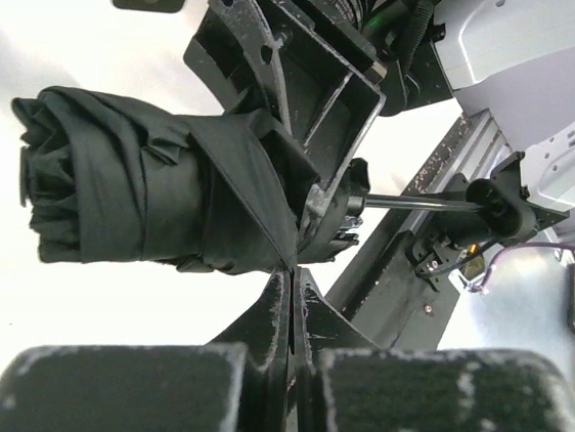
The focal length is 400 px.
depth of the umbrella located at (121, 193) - 138 millimeters
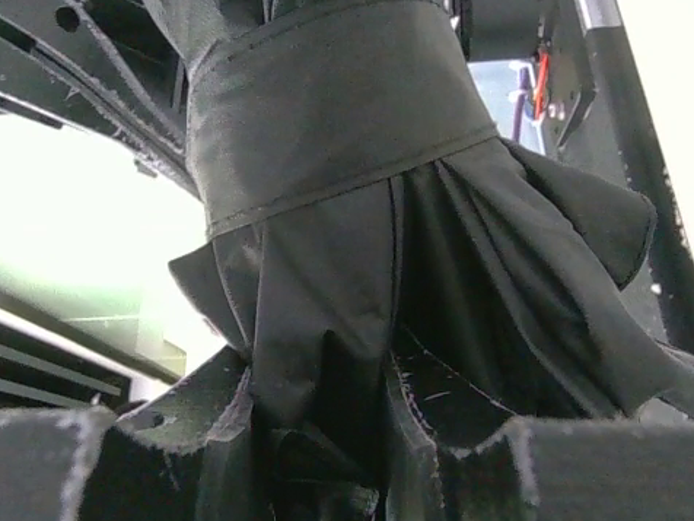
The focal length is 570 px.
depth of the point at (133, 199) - 2748 millimeters
